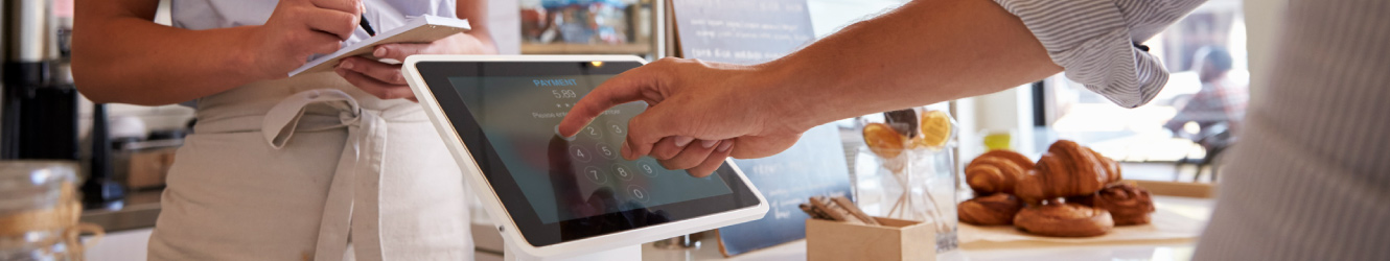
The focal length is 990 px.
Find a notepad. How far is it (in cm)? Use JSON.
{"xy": [391, 37], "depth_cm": 84.4}
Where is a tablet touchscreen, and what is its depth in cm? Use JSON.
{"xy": [569, 164], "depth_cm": 82.9}
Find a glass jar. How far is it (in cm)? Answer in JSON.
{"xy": [909, 168], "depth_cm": 132.1}
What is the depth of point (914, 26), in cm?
79.3
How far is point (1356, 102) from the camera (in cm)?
43.5
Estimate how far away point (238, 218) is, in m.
1.017
